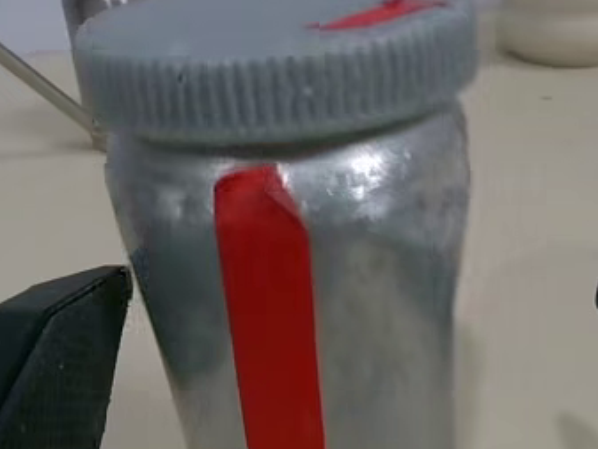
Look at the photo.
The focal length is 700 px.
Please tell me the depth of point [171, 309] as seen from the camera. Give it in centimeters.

8.4 centimeters

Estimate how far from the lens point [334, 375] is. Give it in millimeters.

81 millimeters

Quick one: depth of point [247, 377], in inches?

3.2 inches

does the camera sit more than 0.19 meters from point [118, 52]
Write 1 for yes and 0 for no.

0

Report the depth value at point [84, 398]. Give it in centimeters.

8.1 centimeters

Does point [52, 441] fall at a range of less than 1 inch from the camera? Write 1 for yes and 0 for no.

0

